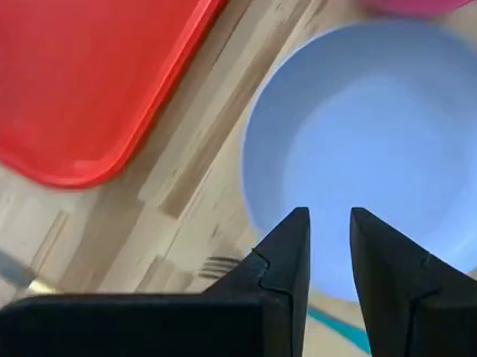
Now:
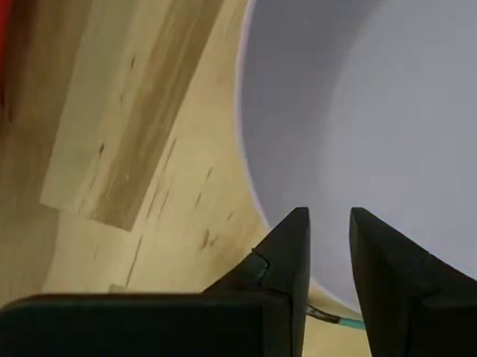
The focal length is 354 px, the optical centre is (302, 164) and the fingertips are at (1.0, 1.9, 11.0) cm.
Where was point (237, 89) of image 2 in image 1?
[244, 131]
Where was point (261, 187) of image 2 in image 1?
[251, 197]
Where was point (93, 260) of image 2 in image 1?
[152, 235]
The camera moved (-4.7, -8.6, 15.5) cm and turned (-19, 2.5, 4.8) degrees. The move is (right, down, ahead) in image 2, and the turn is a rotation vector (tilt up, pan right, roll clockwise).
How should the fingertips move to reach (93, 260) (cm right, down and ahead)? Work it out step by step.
In image 1: (152, 235)
Lens distortion: small
Corrected for the turn = (152, 235) rotated by (19, -2.5, -4.8) degrees = (138, 130)
Parallax in y = 130 - 260 = -130 px
Pixels from centre = 130 - 164 = -34 px
Depth = (focal length · move down - pixels from centre · move ahead) / parallax = (354 · (-8.6) - (-34) · 15.5) / (-130) = (-3044.4 - (-527)) / (-130) = -2517.4 / (-130) = 19.4 cm
Right of the camera ≈ -11.7 cm
Down from the camera ≈ 5.3 cm
Offset = (right, down, depth) - fingertips = (-11.7, 5.3, 19.4) - (1.0, 1.9, 11.0) = (-12.7, 3.4, 8.4) cm
Between the fingers? no
